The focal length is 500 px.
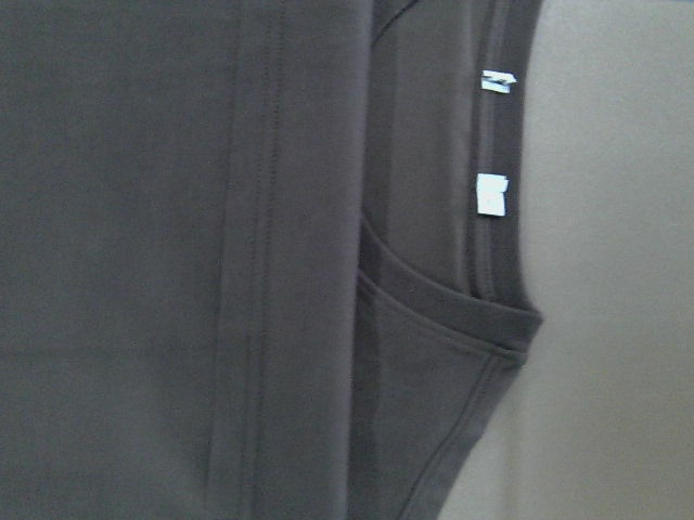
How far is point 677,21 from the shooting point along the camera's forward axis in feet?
0.782

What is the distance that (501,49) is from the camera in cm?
23.6

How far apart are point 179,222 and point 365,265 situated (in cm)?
9.0

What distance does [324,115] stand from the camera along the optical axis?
0.775 feet

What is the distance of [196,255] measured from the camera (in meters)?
0.234

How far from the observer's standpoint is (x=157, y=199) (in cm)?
23.6

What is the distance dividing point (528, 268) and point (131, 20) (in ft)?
0.731

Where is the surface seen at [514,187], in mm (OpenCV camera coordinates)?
(77, -33, 231)

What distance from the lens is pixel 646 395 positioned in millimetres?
225

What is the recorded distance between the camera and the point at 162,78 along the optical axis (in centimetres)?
24.0

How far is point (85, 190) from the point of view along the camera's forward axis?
0.237 m

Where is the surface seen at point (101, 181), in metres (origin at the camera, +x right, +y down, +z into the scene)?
(-0.117, -0.036, 0.237)

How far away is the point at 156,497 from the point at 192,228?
0.404ft

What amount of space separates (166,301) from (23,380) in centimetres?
7.5

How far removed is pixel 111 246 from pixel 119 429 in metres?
0.084

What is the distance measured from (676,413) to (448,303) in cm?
11.3

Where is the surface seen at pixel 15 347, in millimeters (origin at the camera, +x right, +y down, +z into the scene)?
(-154, 41, 232)

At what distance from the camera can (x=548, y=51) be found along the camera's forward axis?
238 millimetres
